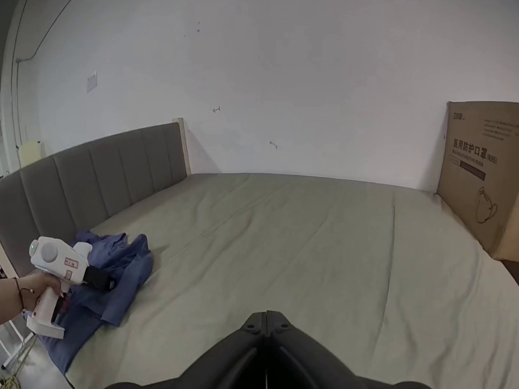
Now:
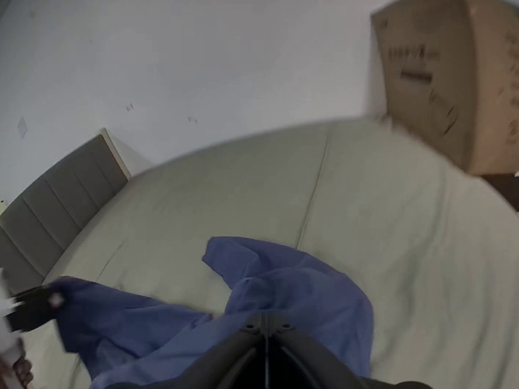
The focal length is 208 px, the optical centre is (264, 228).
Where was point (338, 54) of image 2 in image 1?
[413, 132]
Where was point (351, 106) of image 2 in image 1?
[411, 178]
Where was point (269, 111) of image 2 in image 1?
[344, 161]
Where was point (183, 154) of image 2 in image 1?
[252, 172]
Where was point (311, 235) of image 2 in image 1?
[396, 275]
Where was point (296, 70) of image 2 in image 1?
[377, 135]
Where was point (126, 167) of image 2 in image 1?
[189, 163]
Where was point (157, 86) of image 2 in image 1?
[251, 101]
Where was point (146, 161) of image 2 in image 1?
[213, 164]
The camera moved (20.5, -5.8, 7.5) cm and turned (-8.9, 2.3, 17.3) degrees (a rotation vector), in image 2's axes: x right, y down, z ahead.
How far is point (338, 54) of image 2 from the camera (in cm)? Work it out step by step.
Match in image 1: (413, 132)
Lens distortion: too large to triangulate
Depth ≈ 64.5 cm
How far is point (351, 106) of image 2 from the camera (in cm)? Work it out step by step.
Match in image 1: (411, 178)
Lens distortion: too large to triangulate
Depth ≈ 78.9 cm
